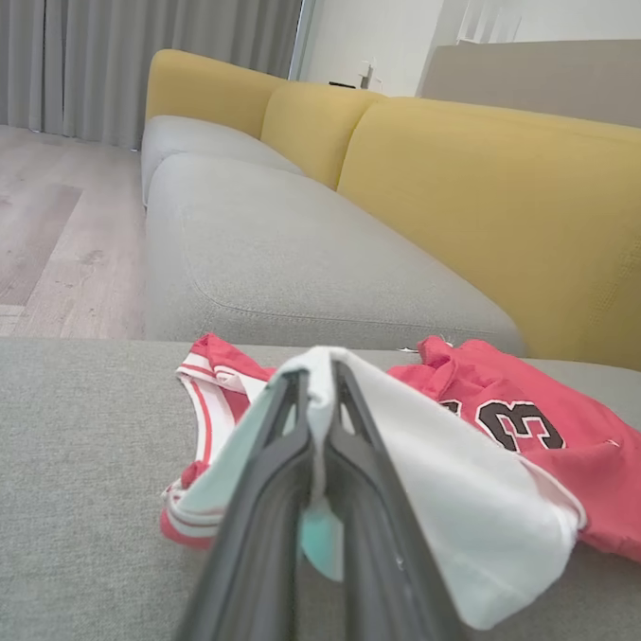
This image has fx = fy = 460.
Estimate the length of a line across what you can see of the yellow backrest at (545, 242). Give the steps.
Real size ≈ 42.5 cm
Opposite edges: (527, 345), (567, 118)
Size in the image = √((567 - 527)² + (345 - 118)²) = 230 px
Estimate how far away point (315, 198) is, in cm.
117.7
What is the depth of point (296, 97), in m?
2.077
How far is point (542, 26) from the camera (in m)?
1.548
